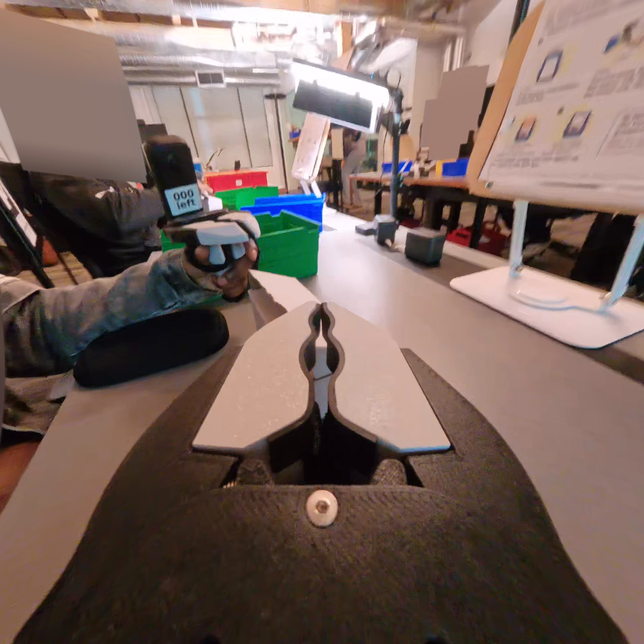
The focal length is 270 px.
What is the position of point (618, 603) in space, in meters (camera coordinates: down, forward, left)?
(0.153, 0.147, -0.161)

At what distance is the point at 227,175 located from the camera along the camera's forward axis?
6.099ft

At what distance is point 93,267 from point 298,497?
121.6 cm

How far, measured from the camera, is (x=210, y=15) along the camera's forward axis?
11.288 ft

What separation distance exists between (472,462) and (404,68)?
6.905 m

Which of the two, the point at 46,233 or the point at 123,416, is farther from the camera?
the point at 46,233

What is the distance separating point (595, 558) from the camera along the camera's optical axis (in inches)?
6.42

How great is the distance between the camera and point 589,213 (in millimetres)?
1635

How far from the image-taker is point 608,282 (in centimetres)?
155.2

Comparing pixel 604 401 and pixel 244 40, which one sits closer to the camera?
pixel 604 401

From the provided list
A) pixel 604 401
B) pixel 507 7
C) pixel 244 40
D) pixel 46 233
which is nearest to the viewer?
pixel 604 401

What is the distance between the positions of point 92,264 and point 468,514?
1238mm

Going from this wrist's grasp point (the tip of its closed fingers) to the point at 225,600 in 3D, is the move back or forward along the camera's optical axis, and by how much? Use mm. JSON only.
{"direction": "back", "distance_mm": 105}

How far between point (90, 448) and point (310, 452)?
8.18 inches

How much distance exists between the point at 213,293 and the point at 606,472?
443 mm

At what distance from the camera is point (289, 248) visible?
0.514 meters

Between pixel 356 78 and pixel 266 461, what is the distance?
942 mm

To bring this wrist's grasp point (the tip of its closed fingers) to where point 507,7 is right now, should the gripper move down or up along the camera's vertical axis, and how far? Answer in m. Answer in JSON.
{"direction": "up", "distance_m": 4.486}

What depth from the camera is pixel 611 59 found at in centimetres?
29.3

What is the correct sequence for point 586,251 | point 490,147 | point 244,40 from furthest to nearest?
point 244,40
point 586,251
point 490,147

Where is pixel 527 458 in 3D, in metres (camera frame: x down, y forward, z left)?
(0.110, 0.217, -0.164)

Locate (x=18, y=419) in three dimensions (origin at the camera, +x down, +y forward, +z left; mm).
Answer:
(105, 291, 327)

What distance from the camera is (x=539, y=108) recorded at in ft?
1.170

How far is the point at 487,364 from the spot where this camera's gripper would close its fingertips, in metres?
0.259

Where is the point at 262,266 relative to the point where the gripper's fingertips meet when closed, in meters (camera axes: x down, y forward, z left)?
(-0.096, 0.365, 0.113)

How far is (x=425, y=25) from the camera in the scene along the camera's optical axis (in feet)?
13.421

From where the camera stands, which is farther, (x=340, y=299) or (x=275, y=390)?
(x=340, y=299)
